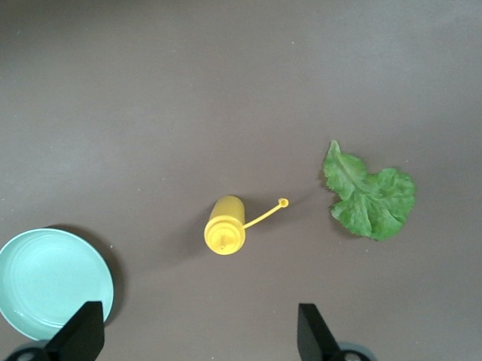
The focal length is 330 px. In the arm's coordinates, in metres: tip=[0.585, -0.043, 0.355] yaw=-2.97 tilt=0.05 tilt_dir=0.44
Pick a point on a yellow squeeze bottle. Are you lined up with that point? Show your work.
Yellow squeeze bottle: at (226, 227)
Spot straight below the gripper: (224, 216)
Gap right in the image ~ 0.002 m
Gap up in the image ~ -0.010 m
Image right, in the arm's axes = (cos(yaw), sin(yaw)) = (cos(-2.97), sin(-2.97)) = (-0.985, -0.171)
Image up, in the arm's axes = (-sin(yaw), cos(yaw)) = (0.171, -0.985)
Move = gap right * image right + gap up * image up = 0.002 * (-0.985, -0.171) + (-0.010) * (0.171, -0.985) = (-0.004, 0.010) m
Target = tip + move = (0.585, -0.043) + (-0.004, 0.010) = (0.581, -0.033) m
Distance to move = sqrt((-0.004)**2 + 0.010**2) = 0.011 m
Lined up (within 0.02 m)? 0.011 < 0.02, so yes
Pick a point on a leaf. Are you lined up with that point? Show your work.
Leaf: at (376, 204)
Spot straight below the gripper: (224, 216)
Gap right in the image ~ 0.224 m
Gap up in the image ~ -0.008 m, after correcting for the viewing angle (in raw pixels, the point is above the landing spot)
Image right, in the arm's axes = (cos(yaw), sin(yaw)) = (cos(-2.97), sin(-2.97)) = (-0.985, -0.171)
Image up, in the arm's axes = (-sin(yaw), cos(yaw)) = (0.171, -0.985)
Move = gap right * image right + gap up * image up = 0.224 * (-0.985, -0.171) + (-0.008) * (0.171, -0.985) = (-0.222, -0.030) m
Target = tip + move = (0.585, -0.043) + (-0.222, -0.030) = (0.363, -0.073) m
Distance to move = sqrt((-0.222)**2 + (-0.030)**2) = 0.224 m
Lined up (within 0.02 m)? 0.224 >= 0.02, so no
